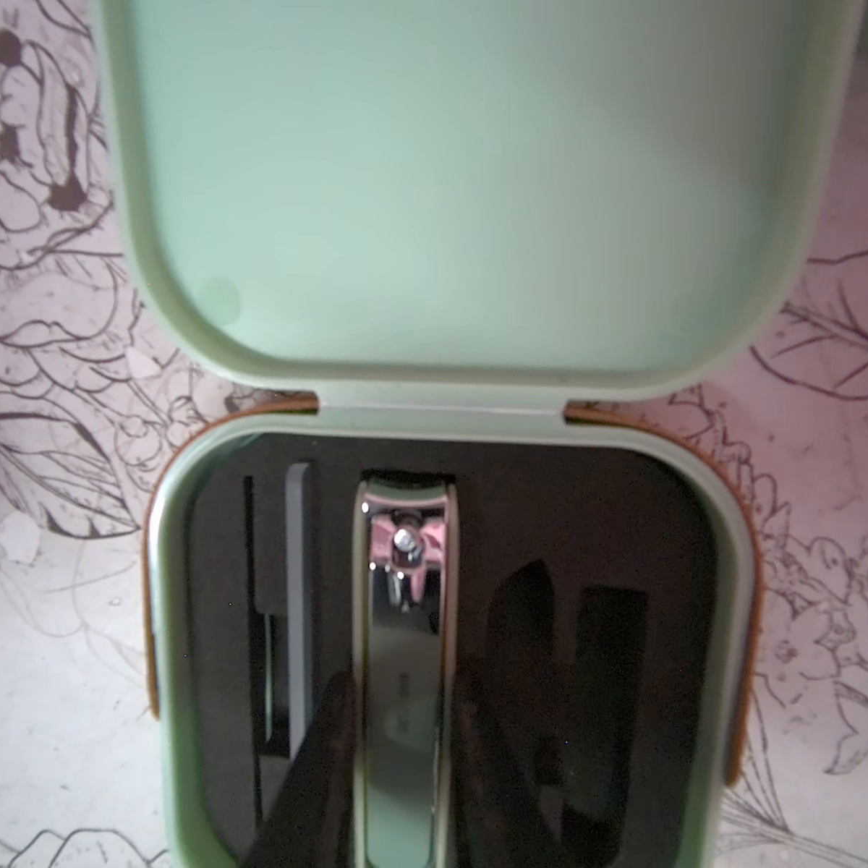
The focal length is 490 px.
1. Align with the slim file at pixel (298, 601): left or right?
Left
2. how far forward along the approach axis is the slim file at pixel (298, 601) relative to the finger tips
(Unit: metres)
0.008 metres
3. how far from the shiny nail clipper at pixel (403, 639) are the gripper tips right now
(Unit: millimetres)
14 millimetres
